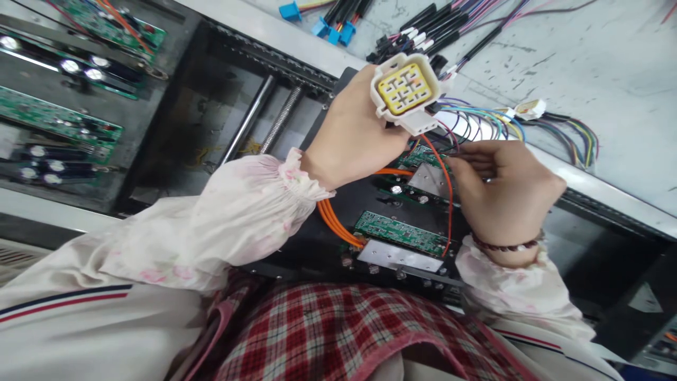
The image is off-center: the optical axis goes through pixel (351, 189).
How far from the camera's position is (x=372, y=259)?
206 millimetres

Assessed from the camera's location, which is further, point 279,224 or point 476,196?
point 476,196

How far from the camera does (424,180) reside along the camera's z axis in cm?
19.5

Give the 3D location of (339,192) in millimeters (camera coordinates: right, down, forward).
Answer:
(-16, 5, 219)

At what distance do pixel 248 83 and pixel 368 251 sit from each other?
39.2cm

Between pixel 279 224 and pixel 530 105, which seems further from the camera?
pixel 530 105

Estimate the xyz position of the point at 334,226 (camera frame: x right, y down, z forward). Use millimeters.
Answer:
(-21, 62, 205)

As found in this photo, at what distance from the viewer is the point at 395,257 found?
0.21 metres

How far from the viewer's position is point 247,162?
115 mm

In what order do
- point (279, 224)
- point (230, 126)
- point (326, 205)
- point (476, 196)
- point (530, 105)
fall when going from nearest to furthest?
point (279, 224) → point (476, 196) → point (326, 205) → point (530, 105) → point (230, 126)

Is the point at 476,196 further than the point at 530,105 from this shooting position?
No

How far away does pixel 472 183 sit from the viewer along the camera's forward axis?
6.25 inches

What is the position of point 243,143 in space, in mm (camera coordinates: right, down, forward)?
(-189, -106, 288)

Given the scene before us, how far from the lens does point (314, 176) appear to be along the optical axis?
111 millimetres

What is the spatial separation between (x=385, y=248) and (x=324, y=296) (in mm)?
92

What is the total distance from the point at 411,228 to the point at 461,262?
8.7cm

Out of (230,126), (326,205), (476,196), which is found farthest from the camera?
(230,126)

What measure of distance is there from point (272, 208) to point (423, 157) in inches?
7.83

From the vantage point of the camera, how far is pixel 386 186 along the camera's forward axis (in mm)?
223

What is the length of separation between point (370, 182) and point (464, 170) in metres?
0.10

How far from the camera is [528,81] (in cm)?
22.0

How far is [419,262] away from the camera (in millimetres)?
216

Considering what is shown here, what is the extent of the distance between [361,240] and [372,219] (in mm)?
40
